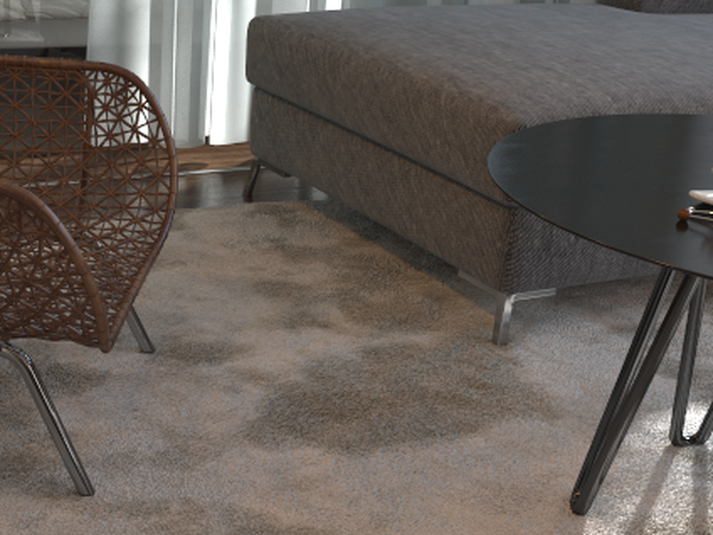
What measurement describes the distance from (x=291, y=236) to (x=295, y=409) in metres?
0.85

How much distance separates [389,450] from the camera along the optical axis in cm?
210

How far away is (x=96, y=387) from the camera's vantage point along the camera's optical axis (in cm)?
224

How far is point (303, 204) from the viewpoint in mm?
3229

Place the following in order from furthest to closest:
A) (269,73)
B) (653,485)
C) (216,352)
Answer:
(269,73) → (216,352) → (653,485)

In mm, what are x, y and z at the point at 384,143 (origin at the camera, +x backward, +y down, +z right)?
(-2744, -229, 52)

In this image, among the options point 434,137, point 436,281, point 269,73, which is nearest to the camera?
point 434,137

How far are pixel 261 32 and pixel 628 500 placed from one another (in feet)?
4.82

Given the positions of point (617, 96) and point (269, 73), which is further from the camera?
point (269, 73)

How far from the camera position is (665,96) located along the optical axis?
8.51ft

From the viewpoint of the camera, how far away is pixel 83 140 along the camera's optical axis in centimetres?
236

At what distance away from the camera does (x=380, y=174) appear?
2777 millimetres

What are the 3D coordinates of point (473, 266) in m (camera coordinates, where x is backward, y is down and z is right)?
(-2.55, 0.00, 0.20)

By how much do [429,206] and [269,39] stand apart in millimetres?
635

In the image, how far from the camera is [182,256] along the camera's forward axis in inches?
112

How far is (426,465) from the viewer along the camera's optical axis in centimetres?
207

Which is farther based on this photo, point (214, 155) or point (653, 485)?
point (214, 155)

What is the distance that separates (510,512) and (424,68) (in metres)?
1.01

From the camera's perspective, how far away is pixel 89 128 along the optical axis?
236cm

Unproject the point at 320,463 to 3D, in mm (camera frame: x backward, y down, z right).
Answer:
(-2044, 268, -49)

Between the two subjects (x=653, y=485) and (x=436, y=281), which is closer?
(x=653, y=485)

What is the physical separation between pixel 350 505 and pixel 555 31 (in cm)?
141

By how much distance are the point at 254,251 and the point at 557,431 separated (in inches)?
35.3
